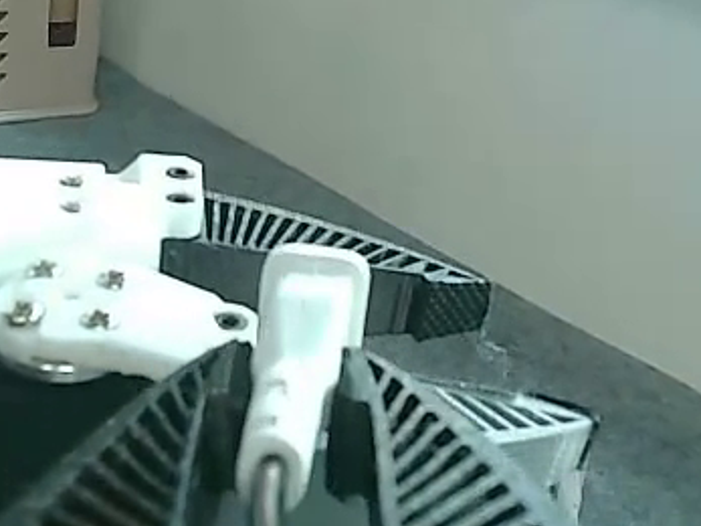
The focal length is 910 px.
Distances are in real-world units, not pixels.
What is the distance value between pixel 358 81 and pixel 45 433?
0.564m

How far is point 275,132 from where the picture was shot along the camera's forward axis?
0.757 m

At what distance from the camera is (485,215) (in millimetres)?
650

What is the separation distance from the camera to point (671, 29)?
52.6 cm

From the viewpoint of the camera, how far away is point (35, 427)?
0.152 metres

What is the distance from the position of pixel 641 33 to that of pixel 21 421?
47.8cm

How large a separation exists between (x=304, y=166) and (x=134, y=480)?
66.0 centimetres

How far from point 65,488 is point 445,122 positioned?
578mm

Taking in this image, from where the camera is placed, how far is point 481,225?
2.145ft

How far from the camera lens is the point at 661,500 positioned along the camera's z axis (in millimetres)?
473

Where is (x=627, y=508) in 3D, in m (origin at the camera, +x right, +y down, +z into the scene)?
(0.137, 0.121, 0.463)

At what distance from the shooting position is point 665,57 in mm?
534

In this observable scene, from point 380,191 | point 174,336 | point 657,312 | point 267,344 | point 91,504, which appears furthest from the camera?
point 380,191

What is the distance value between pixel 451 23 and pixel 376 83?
8.3 centimetres

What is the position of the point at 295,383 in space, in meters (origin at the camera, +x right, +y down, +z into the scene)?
(-0.007, 0.015, 0.118)

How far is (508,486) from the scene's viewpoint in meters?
0.097

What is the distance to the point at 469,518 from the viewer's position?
92 millimetres

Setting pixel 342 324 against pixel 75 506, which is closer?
pixel 75 506

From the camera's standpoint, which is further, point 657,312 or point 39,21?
point 39,21

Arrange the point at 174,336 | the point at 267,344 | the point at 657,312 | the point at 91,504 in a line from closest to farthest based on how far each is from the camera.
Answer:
1. the point at 91,504
2. the point at 267,344
3. the point at 174,336
4. the point at 657,312

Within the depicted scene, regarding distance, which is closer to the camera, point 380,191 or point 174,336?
point 174,336

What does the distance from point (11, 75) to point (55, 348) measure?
633 millimetres

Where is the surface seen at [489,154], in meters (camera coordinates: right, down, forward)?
(0.098, -0.076, 0.633)
